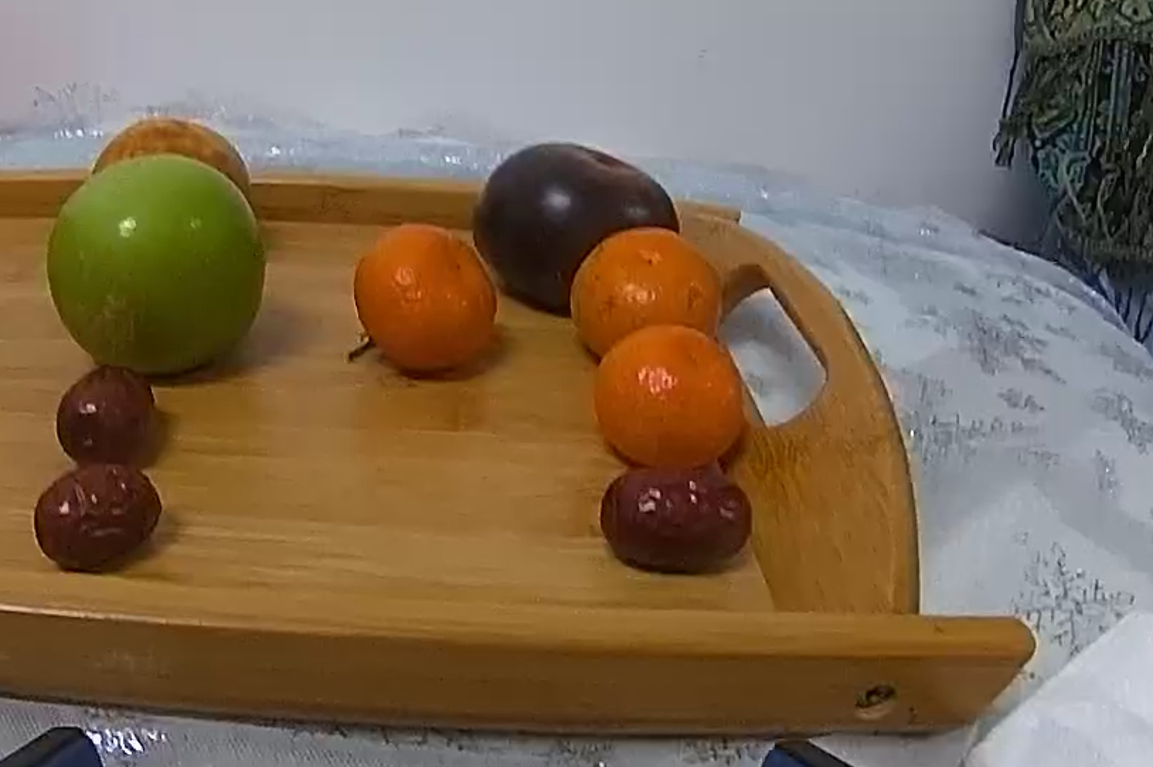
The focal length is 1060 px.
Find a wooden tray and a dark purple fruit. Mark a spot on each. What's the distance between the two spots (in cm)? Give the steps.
Wooden tray: pixel (371, 545), depth ≈ 22.2 cm
Dark purple fruit: pixel (677, 520), depth ≈ 21.0 cm
Difference in the image plane ≈ 6.3 cm
Depth difference = 22.2 - 21.0 = 1.2 cm
Total distance = √(difference in the image plane² + depth difference²) = √(6.3² + 1.2²) = 6.4 cm
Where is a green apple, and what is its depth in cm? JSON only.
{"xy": [159, 251], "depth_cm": 25.0}
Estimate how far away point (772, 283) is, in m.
0.297
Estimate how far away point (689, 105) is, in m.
0.689
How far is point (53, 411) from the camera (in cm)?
25.9
